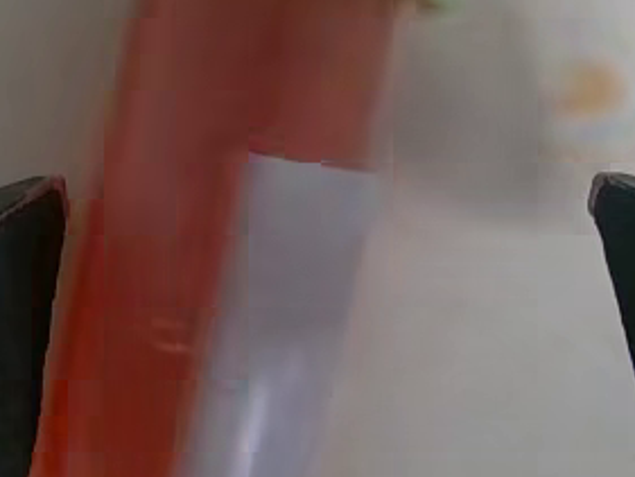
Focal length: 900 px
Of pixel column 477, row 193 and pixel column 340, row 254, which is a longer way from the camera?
Pixel column 477, row 193 is further.
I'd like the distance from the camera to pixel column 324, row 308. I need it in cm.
That's 9.4 cm.
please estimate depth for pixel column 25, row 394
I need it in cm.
8.6 cm, roughly.
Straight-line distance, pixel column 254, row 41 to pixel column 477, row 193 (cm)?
I get 4.3 cm.
